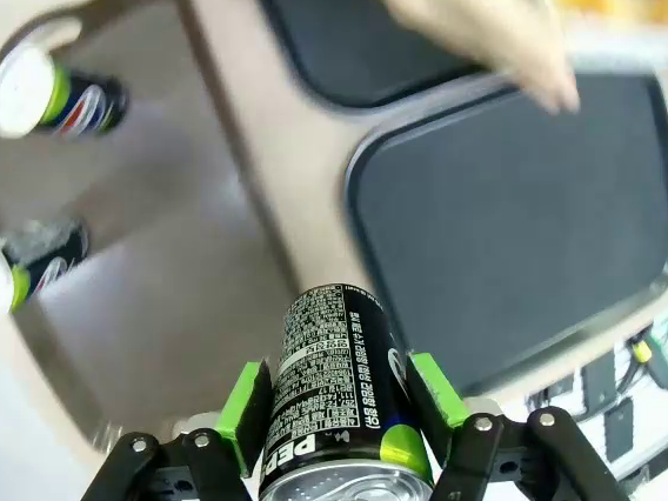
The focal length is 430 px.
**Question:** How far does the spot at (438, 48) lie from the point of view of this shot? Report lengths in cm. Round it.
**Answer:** Approximately 31 cm

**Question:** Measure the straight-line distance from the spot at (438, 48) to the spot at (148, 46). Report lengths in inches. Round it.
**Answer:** Approximately 9 in

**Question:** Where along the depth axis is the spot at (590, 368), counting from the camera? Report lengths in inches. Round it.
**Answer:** Approximately 22 in

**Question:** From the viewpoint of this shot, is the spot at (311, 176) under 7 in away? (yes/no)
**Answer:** No

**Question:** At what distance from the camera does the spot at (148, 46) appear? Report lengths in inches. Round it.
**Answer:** Approximately 12 in

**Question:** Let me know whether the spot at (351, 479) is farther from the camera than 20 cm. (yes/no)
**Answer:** No

